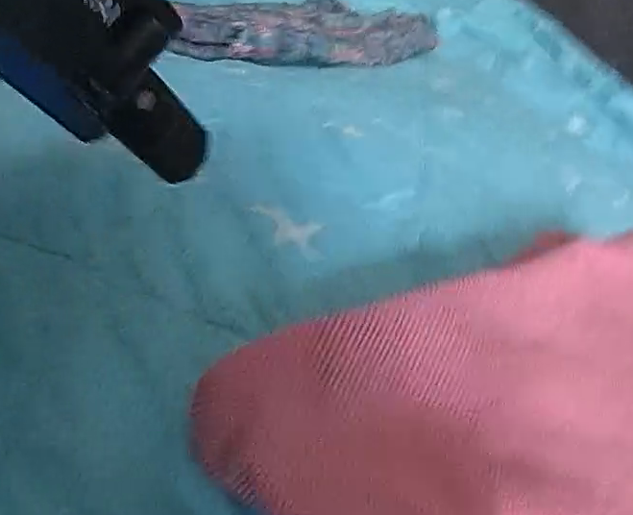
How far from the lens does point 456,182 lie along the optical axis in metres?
0.282

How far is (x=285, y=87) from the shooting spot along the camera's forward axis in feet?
0.898

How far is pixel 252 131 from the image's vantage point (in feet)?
0.739

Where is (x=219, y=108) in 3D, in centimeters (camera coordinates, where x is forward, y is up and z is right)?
(23.0, 6.1, -3.9)

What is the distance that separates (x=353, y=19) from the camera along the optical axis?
2.031ft

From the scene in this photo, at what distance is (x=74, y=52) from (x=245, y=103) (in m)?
0.131

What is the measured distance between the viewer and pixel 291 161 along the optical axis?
0.723 feet

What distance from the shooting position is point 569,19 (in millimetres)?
1011

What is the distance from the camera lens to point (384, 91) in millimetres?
334

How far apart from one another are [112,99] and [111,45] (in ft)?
0.048

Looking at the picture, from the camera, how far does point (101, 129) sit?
144 millimetres

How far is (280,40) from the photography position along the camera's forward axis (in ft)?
1.666

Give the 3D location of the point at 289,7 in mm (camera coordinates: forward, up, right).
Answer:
(659, 299, -36)

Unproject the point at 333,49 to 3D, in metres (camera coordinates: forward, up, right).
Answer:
(0.541, 0.200, 0.013)
